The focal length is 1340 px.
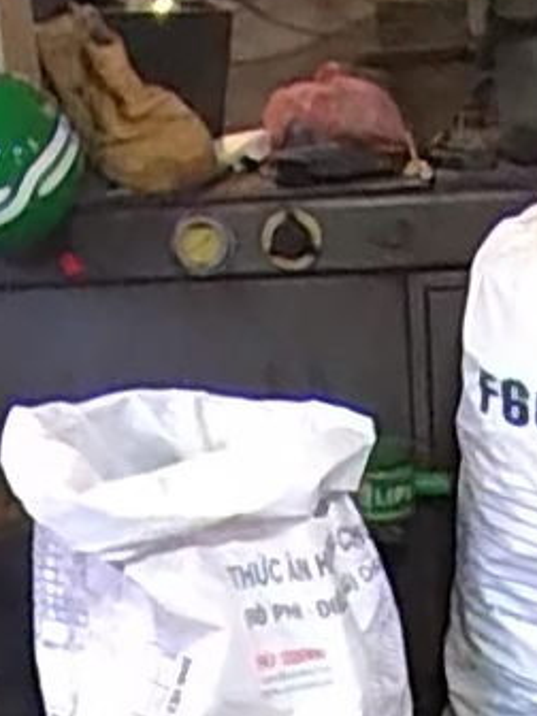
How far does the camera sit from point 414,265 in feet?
5.859

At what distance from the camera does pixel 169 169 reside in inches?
77.28

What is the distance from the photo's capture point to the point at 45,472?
53.05 inches

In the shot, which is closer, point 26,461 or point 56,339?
point 26,461

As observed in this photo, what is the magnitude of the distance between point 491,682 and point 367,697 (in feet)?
0.779

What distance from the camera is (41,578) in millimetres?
1415

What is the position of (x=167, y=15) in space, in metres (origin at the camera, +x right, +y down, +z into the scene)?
(-0.189, -0.637, 2.518)

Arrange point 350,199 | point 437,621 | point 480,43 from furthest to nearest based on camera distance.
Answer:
point 480,43
point 350,199
point 437,621

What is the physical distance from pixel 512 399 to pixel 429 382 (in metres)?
0.409

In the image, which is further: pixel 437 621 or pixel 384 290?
pixel 384 290

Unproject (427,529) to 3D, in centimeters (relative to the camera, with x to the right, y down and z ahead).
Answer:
(19.1, 20.7, 160.4)

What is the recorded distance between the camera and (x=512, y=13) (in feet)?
7.257

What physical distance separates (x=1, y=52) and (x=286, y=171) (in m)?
0.425

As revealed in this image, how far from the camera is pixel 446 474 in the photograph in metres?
1.686

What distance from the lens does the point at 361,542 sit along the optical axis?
143.2 centimetres

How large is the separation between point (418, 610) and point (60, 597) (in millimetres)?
467

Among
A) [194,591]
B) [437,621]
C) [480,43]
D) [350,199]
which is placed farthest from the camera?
[480,43]

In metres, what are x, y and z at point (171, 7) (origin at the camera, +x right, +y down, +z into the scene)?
(-0.180, -0.650, 2.508)

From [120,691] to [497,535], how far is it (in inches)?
17.21

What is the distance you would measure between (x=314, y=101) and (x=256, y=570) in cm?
116.2

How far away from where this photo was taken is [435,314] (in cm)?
178.3

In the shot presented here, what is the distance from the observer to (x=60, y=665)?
140.5cm

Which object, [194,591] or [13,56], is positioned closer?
[194,591]
